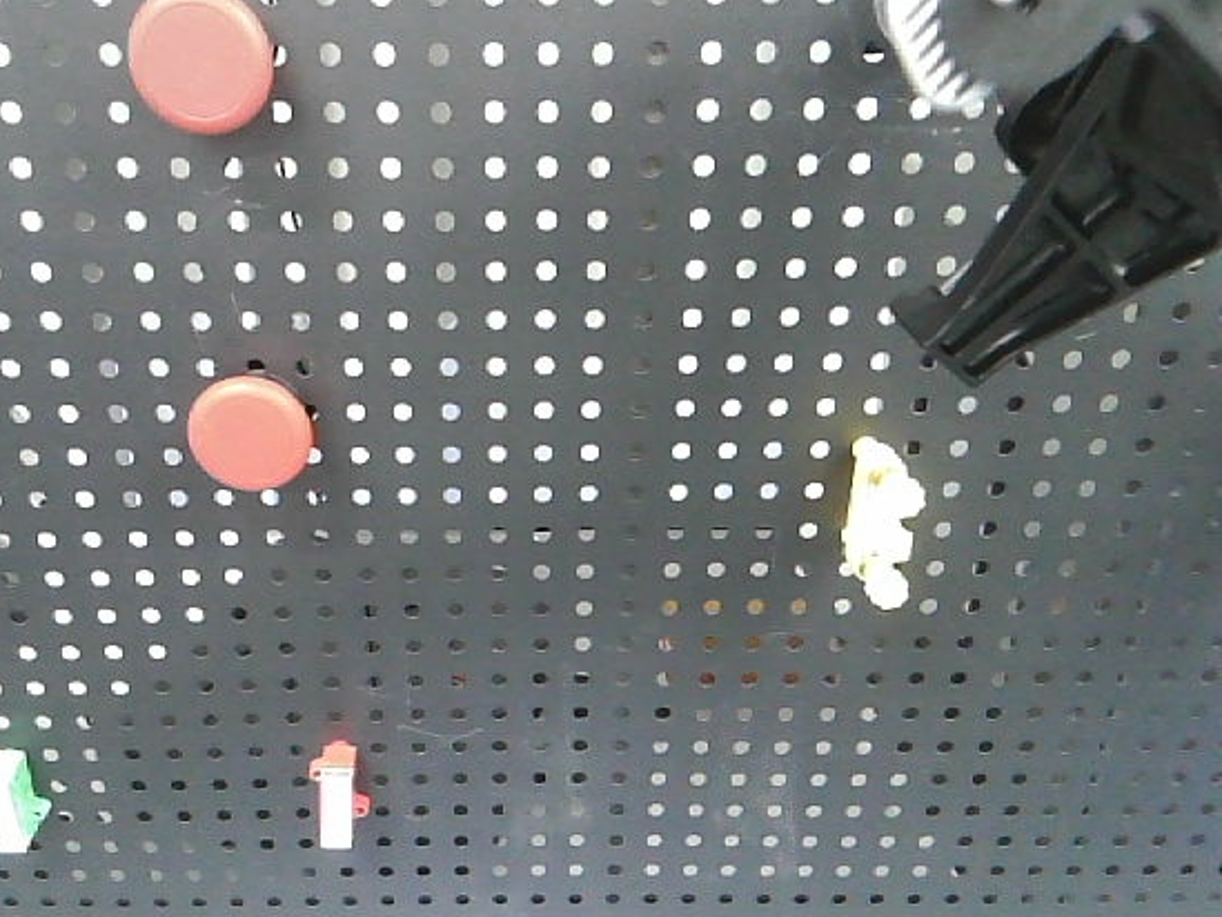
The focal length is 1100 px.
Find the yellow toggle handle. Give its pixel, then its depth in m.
(889, 492), 0.344 m
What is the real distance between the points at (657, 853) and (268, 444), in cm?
23.9
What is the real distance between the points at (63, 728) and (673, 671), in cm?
23.7
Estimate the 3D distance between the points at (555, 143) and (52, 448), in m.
0.195
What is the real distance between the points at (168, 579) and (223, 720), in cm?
6.2
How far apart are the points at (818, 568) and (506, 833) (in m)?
0.167
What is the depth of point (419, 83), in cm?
32.3
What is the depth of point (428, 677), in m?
0.416
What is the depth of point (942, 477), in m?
0.384
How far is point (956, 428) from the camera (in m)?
0.375
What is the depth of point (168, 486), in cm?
37.6
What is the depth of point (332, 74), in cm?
32.2
